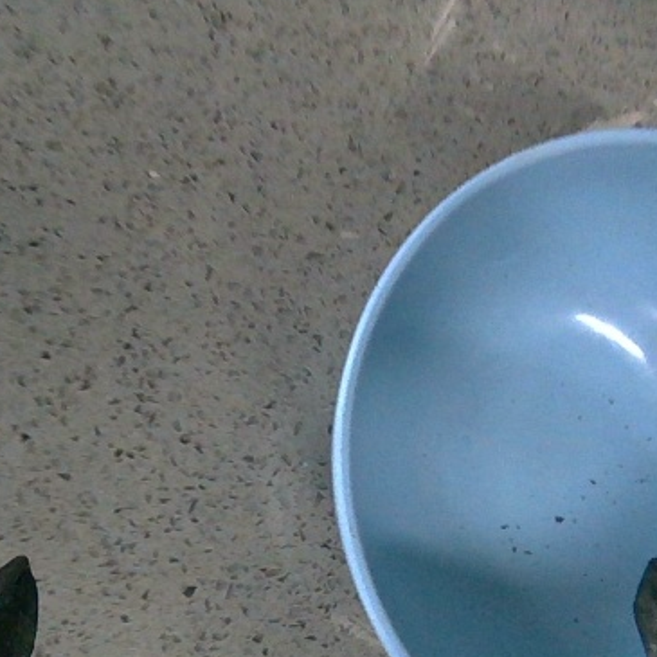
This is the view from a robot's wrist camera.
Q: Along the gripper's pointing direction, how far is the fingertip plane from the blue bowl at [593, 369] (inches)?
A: ~3.9 inches
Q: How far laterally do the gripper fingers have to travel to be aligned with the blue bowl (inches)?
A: right: 3.2 inches
